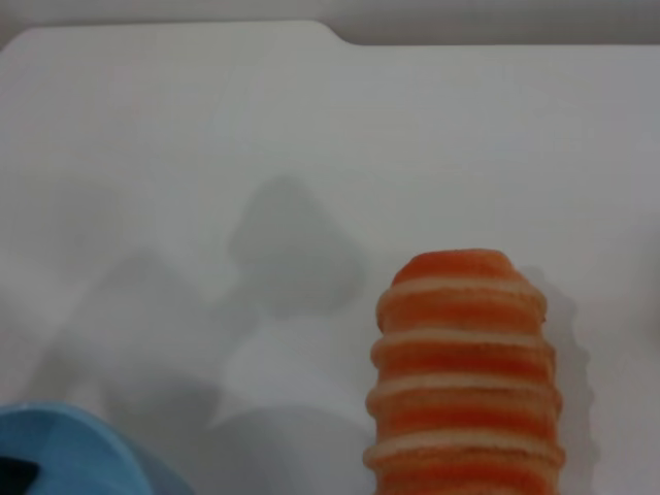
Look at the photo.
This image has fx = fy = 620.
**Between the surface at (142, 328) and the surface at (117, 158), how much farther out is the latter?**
10.6 cm

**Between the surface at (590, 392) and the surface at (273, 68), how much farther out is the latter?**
19.5 cm

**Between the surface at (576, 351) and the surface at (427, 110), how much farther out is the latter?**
10.2 cm

